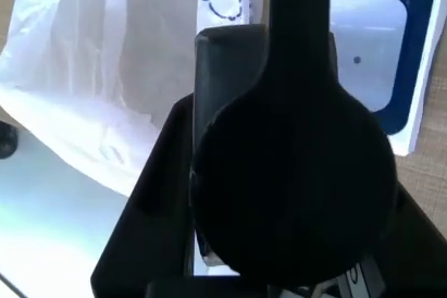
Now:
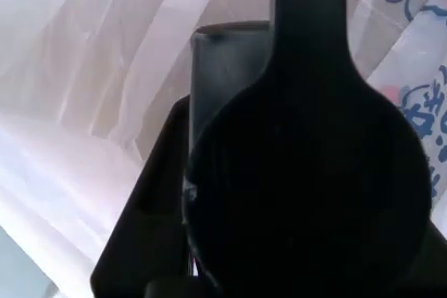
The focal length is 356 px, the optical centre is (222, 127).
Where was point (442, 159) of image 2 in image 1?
hidden
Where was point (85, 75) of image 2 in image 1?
[78, 63]
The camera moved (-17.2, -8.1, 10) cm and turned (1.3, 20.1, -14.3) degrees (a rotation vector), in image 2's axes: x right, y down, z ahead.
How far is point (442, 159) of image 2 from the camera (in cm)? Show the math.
In image 1: hidden, so can't triangulate
Estimated depth ≈ 17.5 cm
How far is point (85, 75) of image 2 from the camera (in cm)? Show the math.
In image 1: (78, 63)
Lens distortion: small
Corrected for the turn = (78, 63) rotated by (-1.3, -20.1, 14.3) degrees = (-70, -2)
Disparity in x = -70 − 85 = -155 px
Pixels from centre = -70 − 222 = -292 px
Depth = (focal length × move right − pixels from centre × move ahead) / disparity = (356 × (-17.2) − (-292) × 10) / (-155) = (-6123.2 − (-2920)) / (-155) = -3203.2 / (-155) = 20.7 cm
